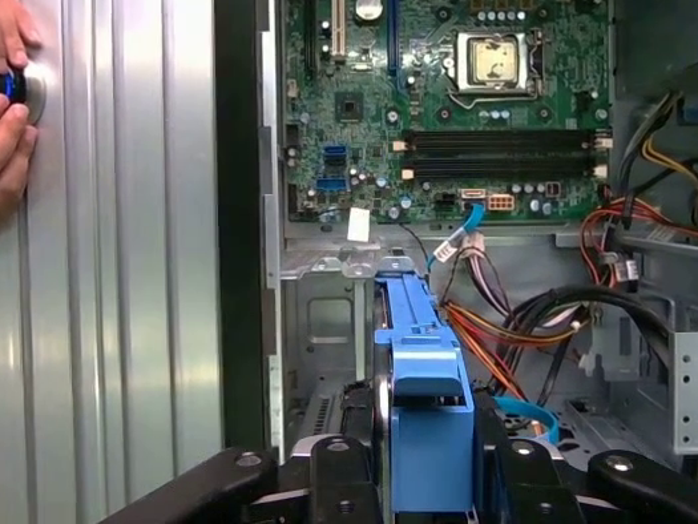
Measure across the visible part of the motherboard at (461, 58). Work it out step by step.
True size ≈ 24.4 cm
Endpoints: (285, 60), (607, 57)
Size in pixels = sqrt((607 - 285)^2 + (60 - 57)^2) = 322 px
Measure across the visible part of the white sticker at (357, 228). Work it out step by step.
True size ≈ 2.3 cm
Endpoints: (357, 241), (359, 208)
Size in pixels = sqrt((359 - 357)^2 + (241 - 208)^2) = 33 px
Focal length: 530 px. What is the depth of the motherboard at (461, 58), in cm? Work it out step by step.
Distance = focal length * true size / size in pixels = 530 * 24.4 / 322 = 40.2 cm
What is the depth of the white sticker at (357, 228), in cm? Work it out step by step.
Distance = focal length * true size / size in pixels = 530 * 2.3 / 33 = 36.9 cm
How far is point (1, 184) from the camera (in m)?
0.386
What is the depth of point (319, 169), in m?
0.398
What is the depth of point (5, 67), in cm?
38.2
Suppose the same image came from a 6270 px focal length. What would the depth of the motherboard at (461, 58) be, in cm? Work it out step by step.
Distance = focal length * true size / size in pixels = 6270 * 24.4 / 322 = 475.1 cm
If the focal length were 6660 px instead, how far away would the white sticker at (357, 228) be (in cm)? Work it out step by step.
Distance = focal length * true size / size in pixels = 6660 * 2.3 / 33 = 464.2 cm
